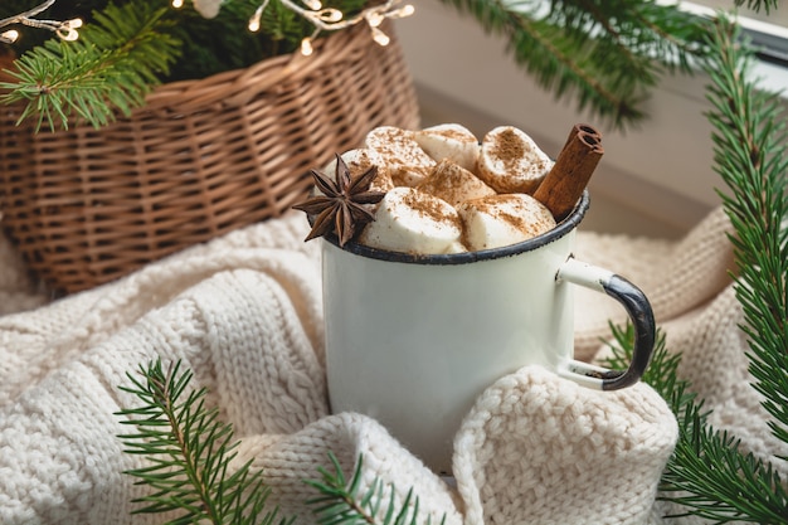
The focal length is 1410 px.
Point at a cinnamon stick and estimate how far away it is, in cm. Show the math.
Pixel: (570, 171)
Edges: (550, 210), (593, 127)
Size in the image = sqrt((593 - 550)**2 + (210 - 127)**2) = 93 px
Real size ~ 3.1 cm
Distance = focal length * real size / size in the image = 1410 * 3.1 / 93 = 47.0 cm
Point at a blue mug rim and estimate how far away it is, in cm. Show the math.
Pixel: (471, 256)
Edges: (330, 243), (579, 223)
Size in the image = sqrt((579 - 330)**2 + (243 - 223)**2) = 250 px
Real size ~ 8.2 cm
Distance = focal length * real size / size in the image = 1410 * 8.2 / 250 = 46.2 cm
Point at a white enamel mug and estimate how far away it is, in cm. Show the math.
Pixel: (458, 329)
Edges: (327, 354), (645, 296)
Size in the image = sqrt((645 - 327)**2 + (354 - 296)**2) = 323 px
Real size ~ 10.9 cm
Distance = focal length * real size / size in the image = 1410 * 10.9 / 323 = 47.6 cm
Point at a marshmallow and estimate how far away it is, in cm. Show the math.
Pixel: (413, 224)
Edges: (369, 223), (460, 225)
Size in the image = sqrt((460 - 369)**2 + (225 - 223)**2) = 91 px
Real size ~ 3.0 cm
Distance = focal length * real size / size in the image = 1410 * 3.0 / 91 = 46.5 cm
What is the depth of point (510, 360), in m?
0.484
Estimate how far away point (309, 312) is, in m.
0.567
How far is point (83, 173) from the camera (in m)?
0.594
